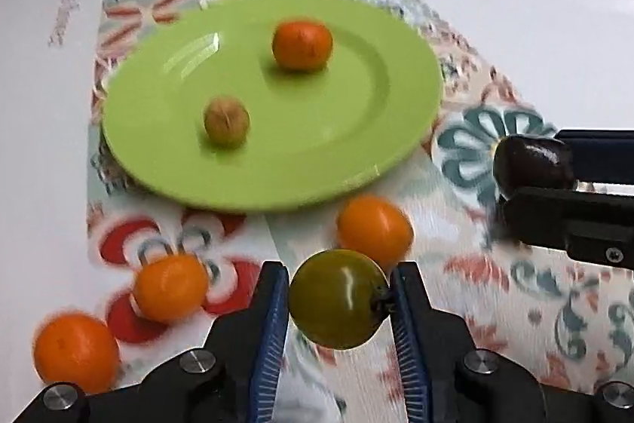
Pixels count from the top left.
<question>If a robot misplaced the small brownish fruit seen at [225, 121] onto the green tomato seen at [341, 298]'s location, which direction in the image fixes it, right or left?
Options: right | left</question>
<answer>left</answer>
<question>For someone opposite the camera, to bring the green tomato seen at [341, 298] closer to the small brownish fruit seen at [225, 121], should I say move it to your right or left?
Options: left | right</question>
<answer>right</answer>
